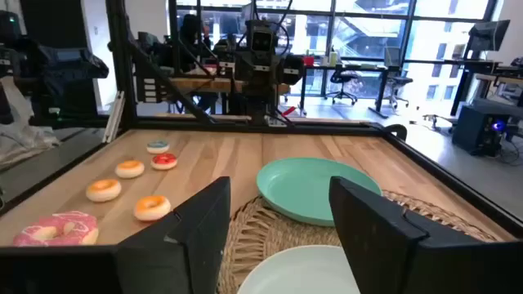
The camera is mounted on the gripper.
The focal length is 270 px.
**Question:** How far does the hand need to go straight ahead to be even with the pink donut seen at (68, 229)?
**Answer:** Approx. 167 millimeters.

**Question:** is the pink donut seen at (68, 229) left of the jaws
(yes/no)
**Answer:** Yes

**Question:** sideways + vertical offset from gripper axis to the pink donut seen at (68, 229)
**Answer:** 244 millimeters to the left, 152 millimeters down.

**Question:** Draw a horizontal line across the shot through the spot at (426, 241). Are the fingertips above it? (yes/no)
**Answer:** Yes.

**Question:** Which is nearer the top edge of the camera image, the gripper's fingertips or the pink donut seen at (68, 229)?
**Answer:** The gripper's fingertips.

